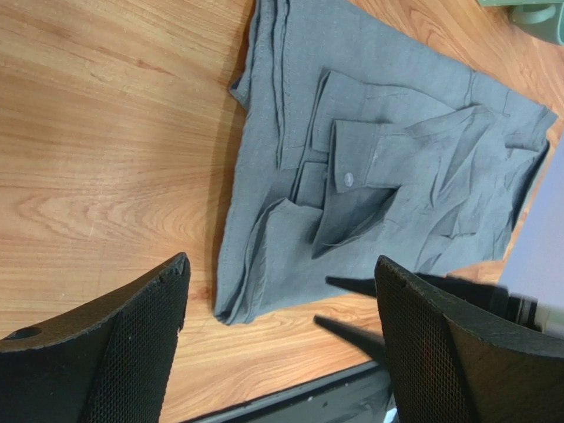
Question: Before grasping, the arm should get the green cup into the image centre. Should the camera yaw left or right?
Answer: right

Question: Is a rightward sweep from the image centre the one that risks meeting the green cup?
Answer: yes

Question: For the shortest reach from an image edge to the grey cloth located at (393, 148), should the arm enter from the left or right edge?
Answer: right

